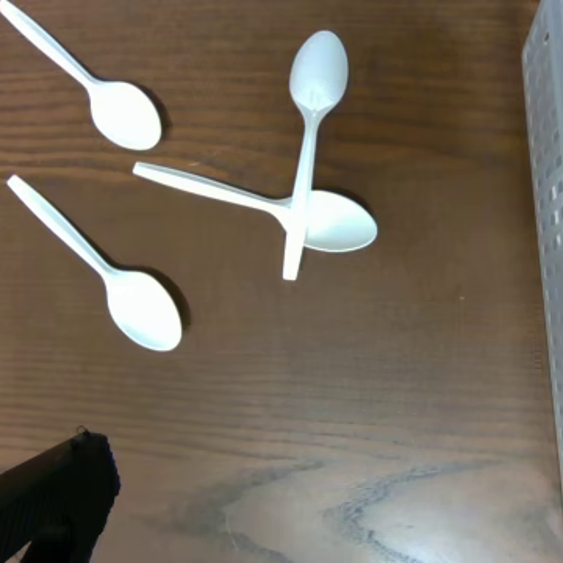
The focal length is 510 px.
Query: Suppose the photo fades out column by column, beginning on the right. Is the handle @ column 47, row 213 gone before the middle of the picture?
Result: No.
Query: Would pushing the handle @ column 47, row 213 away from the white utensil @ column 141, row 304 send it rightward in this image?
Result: No.
